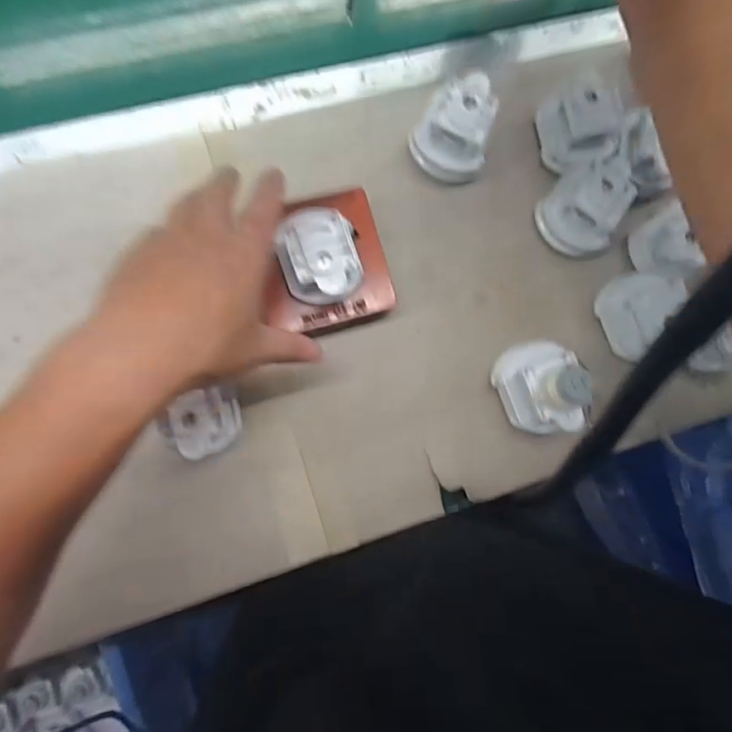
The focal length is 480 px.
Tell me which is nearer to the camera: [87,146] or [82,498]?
[82,498]

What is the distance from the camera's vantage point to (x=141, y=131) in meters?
0.386

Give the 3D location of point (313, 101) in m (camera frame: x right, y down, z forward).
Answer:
(-0.045, -0.226, 0.413)

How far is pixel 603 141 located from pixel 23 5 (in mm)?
929

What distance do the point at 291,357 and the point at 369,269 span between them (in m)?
0.107

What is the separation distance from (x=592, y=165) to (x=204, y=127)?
31.2 cm

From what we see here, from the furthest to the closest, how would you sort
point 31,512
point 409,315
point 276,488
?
point 409,315
point 276,488
point 31,512

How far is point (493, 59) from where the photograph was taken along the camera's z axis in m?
0.456

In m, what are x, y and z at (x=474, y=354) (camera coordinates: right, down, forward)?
(0.091, -0.009, 0.404)

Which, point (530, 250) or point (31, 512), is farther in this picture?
point (530, 250)

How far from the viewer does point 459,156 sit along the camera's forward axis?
1.298 ft

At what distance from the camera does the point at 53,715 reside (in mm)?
694

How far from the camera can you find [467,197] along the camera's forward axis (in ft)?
1.370

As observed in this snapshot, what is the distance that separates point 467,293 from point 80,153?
33.1 centimetres

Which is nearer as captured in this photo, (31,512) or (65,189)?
(31,512)

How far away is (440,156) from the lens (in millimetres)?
395

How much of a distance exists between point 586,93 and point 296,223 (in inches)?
10.20

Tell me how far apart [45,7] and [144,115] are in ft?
2.162

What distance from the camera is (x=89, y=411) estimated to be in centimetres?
20.9

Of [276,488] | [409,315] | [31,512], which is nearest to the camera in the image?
[31,512]

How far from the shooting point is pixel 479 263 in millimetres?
414

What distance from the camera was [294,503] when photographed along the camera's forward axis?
370 mm

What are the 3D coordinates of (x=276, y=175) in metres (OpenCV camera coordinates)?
(-0.059, -0.125, 0.317)
